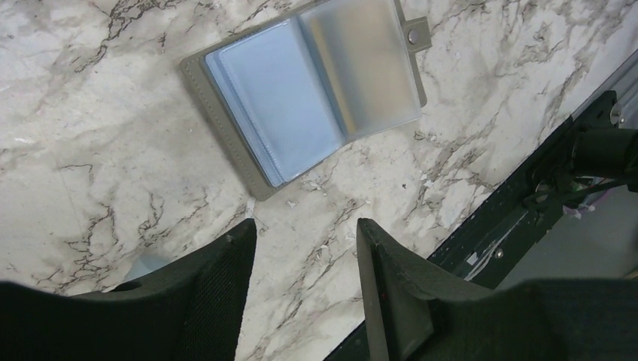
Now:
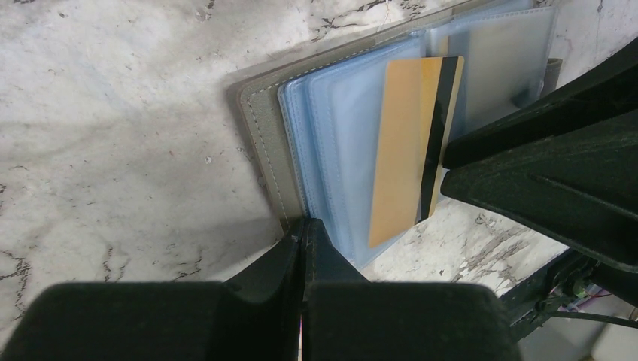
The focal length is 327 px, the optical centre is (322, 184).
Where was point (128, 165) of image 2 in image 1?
[147, 142]
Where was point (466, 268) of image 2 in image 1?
[429, 180]
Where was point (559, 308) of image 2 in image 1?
[564, 209]
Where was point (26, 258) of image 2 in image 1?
[111, 205]
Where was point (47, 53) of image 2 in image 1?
[94, 92]
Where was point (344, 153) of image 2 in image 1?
[268, 104]
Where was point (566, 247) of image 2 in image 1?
[532, 148]
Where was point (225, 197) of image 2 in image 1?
[207, 151]
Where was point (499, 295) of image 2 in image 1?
[479, 202]
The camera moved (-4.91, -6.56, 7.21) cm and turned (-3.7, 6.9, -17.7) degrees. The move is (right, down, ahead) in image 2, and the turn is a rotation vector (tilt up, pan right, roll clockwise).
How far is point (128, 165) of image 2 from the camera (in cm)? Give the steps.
Match in image 1: (147, 142)
Lens distortion: small
Without the rotation = (147, 142) rotated by (3.7, -6.9, 17.7) degrees = (117, 54)
Disparity in y = 54 − 165 = -111 px
Pixels from centre = 54 − 184 = -130 px
Depth = (focal length × move down − pixels from centre × move ahead) / disparity = (327 × (-6.56) − (-130) × 7.21) / (-111) = (-2145.12 − (-937.3)) / (-111) = -1207.82 / (-111) = 10.9 cm
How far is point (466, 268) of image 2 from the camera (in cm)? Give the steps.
Match in image 1: (429, 180)
Lens distortion: small
Without the rotation = (429, 180) rotated by (3.7, -6.9, 17.7) degrees = (387, 185)
Disparity in y = 185 − 268 = -83 px
Pixels from centre = 185 − 184 = 1 px
Depth = (focal length × move down − pixels from centre × move ahead) / disparity = (327 × (-6.56) − 1 × 7.21) / (-83) = (-2145.12 − 7.21) / (-83) = -2152.33 / (-83) = 25.9 cm
